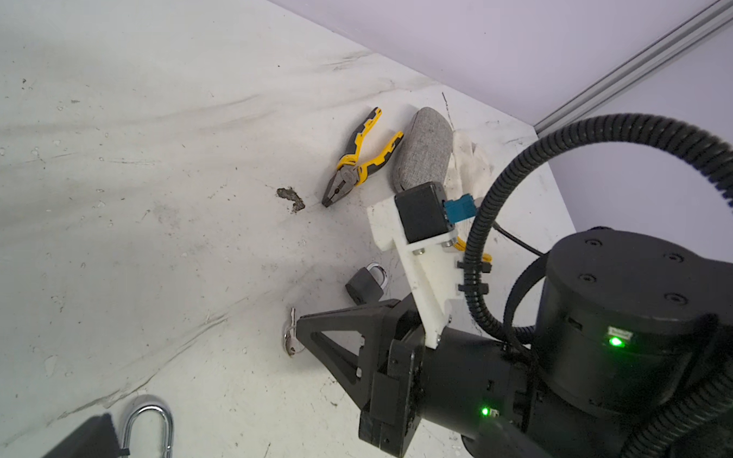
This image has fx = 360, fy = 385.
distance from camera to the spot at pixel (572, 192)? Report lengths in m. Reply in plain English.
Looking through the camera, the spot at pixel (572, 192) is about 0.809 metres away.
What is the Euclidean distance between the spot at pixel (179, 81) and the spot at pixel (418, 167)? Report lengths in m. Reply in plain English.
The direct distance between the spot at pixel (179, 81) and the spot at pixel (418, 167) works out to 0.274 metres.
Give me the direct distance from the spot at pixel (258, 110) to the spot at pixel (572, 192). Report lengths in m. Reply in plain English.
The segment joining the spot at pixel (258, 110) and the spot at pixel (572, 192) has a length of 0.670 metres.
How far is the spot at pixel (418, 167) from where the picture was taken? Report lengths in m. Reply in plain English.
The distance between the camera and the spot at pixel (418, 167) comes out to 0.449 metres.
